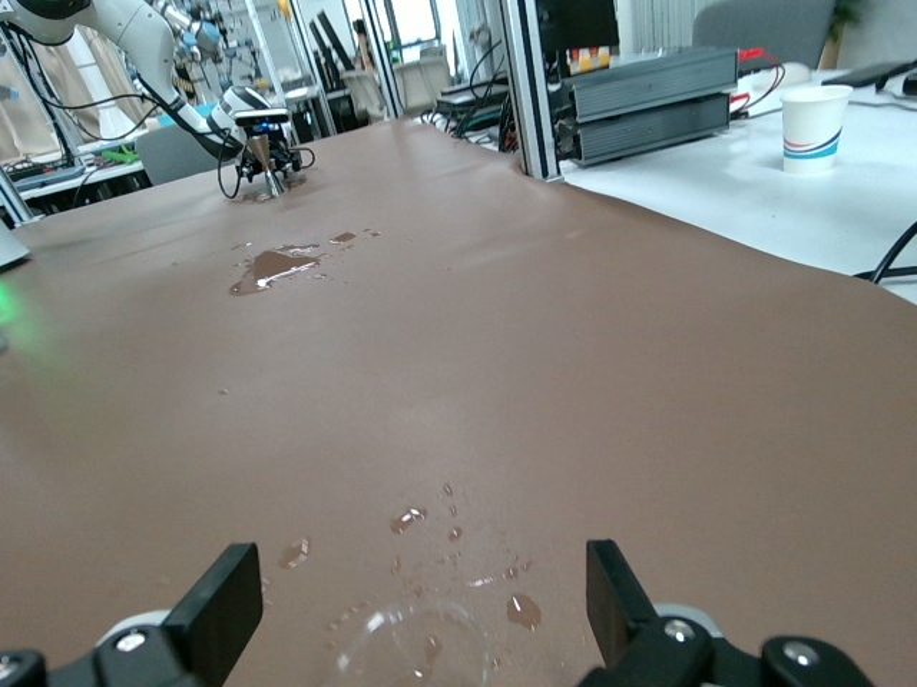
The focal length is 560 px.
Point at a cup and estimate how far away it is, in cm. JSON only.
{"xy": [813, 110], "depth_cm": 60.8}
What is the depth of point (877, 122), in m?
0.750
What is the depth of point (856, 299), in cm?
38.7
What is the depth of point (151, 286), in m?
0.784
